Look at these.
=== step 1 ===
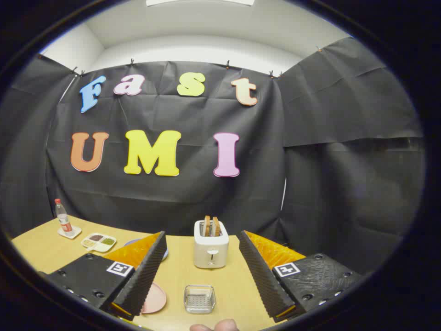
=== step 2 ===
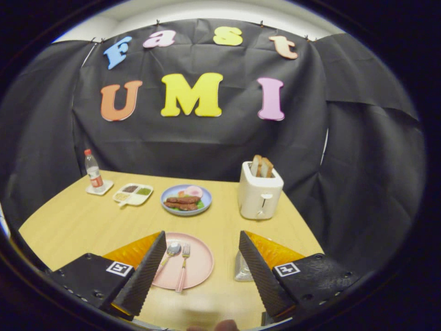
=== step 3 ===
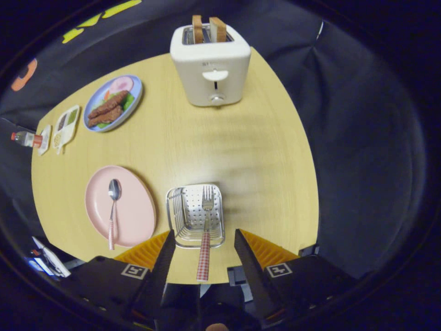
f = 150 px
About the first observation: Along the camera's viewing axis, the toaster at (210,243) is 41.1 cm out.
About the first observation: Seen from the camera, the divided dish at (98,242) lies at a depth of 39.1 cm.
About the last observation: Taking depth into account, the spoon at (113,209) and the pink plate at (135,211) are 6.4 cm apart.
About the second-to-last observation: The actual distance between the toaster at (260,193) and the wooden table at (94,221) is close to 57.9 cm.
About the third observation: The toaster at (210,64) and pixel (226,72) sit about 2.9 cm from each other.
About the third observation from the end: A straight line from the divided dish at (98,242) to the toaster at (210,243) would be 52.0 cm long.
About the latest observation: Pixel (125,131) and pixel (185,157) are 17.6 cm apart.
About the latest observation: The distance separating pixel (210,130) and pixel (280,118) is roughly 17.0 cm.
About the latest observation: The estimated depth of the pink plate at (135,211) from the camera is 26.5 cm.
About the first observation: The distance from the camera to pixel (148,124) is 81.0 cm.
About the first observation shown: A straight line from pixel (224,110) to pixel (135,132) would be 60.0 cm long.
